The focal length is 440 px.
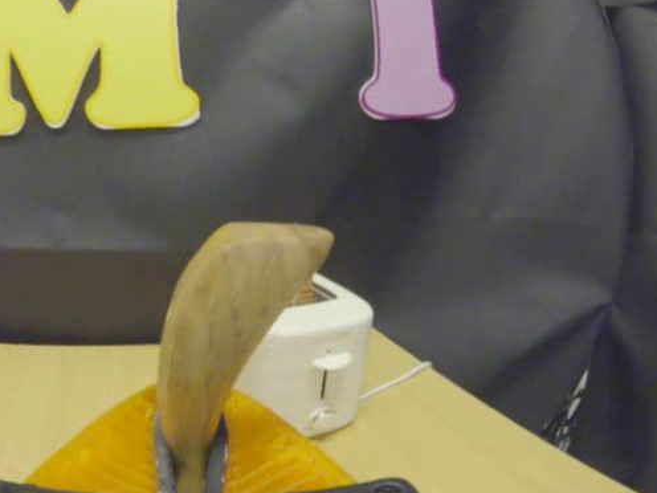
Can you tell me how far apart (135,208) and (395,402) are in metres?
0.428

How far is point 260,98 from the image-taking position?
53.4 cm

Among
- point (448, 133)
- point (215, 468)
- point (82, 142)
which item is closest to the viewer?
point (215, 468)

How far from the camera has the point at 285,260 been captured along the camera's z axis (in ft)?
0.306

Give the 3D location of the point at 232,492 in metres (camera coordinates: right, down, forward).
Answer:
(-0.016, 0.062, 0.081)

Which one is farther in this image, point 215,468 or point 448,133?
point 448,133

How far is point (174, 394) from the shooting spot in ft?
0.307

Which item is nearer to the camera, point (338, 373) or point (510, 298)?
point (338, 373)

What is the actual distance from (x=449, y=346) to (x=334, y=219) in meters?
0.319

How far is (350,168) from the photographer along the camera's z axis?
1.950ft

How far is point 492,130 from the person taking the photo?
63.2 centimetres

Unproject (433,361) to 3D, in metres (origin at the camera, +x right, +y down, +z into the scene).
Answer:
(0.189, 0.212, 0.702)

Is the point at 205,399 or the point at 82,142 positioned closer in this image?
the point at 205,399

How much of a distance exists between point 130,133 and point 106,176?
7.3 centimetres

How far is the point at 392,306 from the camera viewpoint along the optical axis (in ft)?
2.248

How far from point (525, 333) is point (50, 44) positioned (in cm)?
90.3

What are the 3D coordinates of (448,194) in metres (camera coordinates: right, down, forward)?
(0.185, -0.085, 0.642)

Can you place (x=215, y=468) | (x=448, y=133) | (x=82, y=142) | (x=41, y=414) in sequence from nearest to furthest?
1. (x=215, y=468)
2. (x=41, y=414)
3. (x=82, y=142)
4. (x=448, y=133)

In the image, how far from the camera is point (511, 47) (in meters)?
0.610

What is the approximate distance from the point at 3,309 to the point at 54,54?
0.424 meters

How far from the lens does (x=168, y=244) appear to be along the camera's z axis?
54.3 cm

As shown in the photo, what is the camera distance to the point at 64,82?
457 mm

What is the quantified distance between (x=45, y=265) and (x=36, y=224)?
66 millimetres
